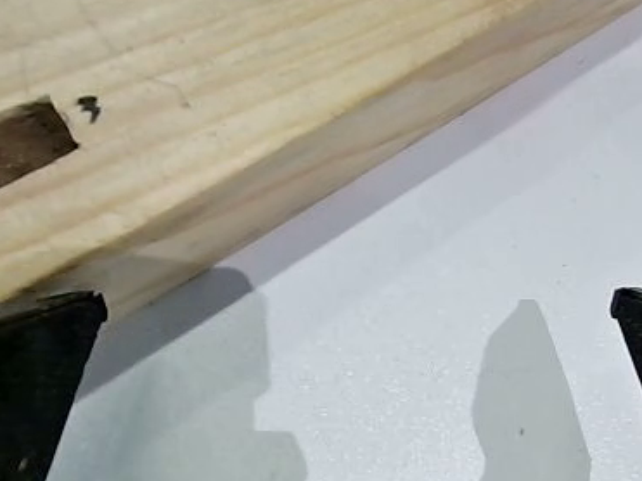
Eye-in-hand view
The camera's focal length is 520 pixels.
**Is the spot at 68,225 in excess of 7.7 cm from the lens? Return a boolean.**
True

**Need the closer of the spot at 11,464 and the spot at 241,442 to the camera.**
spot at 11,464

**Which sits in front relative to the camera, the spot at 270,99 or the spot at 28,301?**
spot at 28,301

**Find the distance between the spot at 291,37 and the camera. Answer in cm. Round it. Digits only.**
12

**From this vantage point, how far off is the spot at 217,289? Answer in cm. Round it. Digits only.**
13

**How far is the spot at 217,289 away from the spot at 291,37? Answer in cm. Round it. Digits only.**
6

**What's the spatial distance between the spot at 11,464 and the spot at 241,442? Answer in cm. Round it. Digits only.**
5

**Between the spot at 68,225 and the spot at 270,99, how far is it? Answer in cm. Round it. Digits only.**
5

